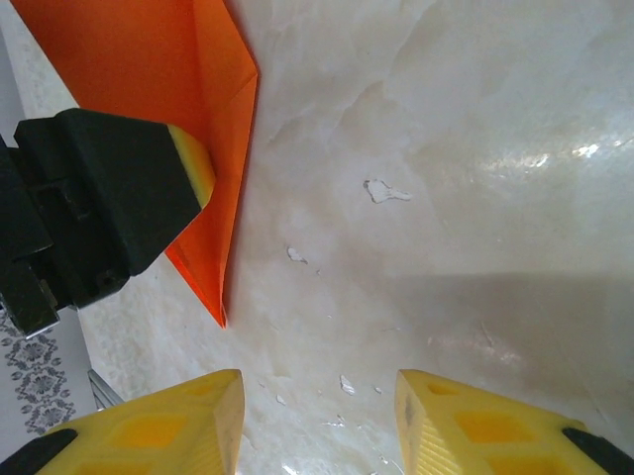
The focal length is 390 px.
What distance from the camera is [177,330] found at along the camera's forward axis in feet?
0.926

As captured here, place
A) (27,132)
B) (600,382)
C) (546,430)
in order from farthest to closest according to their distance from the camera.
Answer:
(27,132), (600,382), (546,430)

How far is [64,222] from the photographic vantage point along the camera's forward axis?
0.416 ft

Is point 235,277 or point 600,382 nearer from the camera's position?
point 600,382

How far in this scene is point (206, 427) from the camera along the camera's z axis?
65 millimetres

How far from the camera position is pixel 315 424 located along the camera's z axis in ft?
0.565

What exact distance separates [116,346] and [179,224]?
0.384m

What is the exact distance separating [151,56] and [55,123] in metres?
0.052

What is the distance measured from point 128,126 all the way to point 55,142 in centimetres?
2.3

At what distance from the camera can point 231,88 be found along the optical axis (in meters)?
0.158

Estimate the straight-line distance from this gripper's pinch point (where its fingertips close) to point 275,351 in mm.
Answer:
95

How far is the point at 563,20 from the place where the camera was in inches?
2.94

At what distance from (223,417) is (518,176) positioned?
81 mm

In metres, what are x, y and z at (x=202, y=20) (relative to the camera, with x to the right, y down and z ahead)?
(-0.047, -0.091, 0.158)

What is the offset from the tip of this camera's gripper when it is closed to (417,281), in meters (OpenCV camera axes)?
(0.029, -0.024, 0.021)

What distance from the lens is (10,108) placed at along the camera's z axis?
627 mm

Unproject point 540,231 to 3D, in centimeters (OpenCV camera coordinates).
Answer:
(5.0, -0.2, 8.6)

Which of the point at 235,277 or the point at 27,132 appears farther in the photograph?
the point at 235,277

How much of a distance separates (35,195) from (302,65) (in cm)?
9.4

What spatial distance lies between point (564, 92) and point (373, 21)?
0.054m

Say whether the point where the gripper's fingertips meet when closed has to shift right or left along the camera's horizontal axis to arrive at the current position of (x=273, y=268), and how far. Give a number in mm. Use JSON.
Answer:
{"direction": "left", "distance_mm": 19}

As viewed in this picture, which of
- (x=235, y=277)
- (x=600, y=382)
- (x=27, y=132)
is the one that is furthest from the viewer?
(x=235, y=277)

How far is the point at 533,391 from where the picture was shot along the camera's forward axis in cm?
9.5

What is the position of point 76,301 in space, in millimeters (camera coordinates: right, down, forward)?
(-80, 20, 128)

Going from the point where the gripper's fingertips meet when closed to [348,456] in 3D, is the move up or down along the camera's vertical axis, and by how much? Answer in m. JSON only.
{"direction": "down", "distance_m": 0.053}

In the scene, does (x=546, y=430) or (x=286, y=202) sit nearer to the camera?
(x=546, y=430)

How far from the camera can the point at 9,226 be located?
0.111 metres
